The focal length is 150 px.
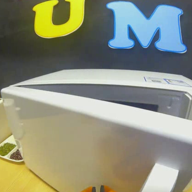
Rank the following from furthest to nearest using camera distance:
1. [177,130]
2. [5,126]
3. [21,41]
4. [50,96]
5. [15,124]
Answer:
[21,41] → [5,126] → [15,124] → [50,96] → [177,130]

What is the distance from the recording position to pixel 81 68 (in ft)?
2.21

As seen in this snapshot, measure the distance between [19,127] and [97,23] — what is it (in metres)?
0.59

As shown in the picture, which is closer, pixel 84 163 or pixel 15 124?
pixel 84 163

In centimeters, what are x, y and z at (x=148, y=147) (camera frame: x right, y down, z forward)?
(3.9, 4.2, 9.9)

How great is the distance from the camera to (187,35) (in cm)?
51.3

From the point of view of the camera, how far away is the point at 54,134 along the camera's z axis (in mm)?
167

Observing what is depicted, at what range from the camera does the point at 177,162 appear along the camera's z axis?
0.09m

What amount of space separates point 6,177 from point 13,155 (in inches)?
3.82

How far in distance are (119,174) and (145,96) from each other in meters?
0.12

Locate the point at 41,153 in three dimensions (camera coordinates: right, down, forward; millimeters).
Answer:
(-89, 100, 211)

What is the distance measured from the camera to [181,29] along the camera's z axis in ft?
1.69

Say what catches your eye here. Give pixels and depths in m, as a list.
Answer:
- white vertical handle (158, 187): 0.081 m
- small white divided dish (9, 148): 0.415 m

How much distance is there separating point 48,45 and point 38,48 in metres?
0.06

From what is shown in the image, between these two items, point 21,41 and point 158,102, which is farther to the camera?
point 21,41

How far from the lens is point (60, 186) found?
8.36 inches

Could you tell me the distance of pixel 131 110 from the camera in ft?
0.39

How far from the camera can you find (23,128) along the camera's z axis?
0.744 ft
